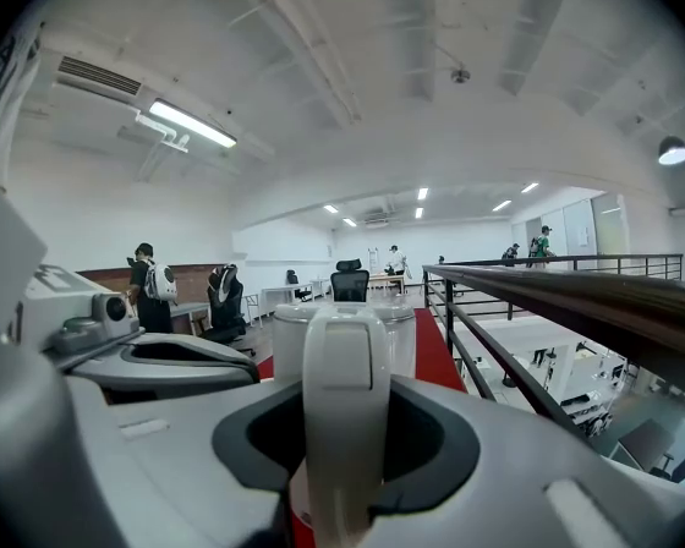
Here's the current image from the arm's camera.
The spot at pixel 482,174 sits 191 cm from the camera.
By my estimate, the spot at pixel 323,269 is 612 cm from the camera.
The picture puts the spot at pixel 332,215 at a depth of 569 cm.
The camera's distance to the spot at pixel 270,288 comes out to 432 cm.
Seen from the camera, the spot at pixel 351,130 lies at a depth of 242 cm.
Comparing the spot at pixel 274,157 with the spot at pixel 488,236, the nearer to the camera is the spot at pixel 274,157.
